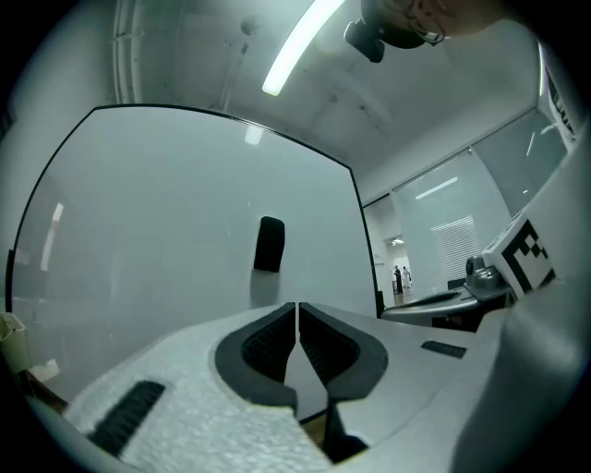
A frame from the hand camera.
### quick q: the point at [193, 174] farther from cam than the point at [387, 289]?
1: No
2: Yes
1

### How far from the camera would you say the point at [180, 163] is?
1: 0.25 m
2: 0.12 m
1

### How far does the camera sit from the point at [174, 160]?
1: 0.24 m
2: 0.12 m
1

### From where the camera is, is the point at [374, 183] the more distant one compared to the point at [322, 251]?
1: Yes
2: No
1

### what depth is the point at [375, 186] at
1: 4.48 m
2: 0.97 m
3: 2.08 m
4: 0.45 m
3

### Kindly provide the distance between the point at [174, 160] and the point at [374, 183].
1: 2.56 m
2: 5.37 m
1

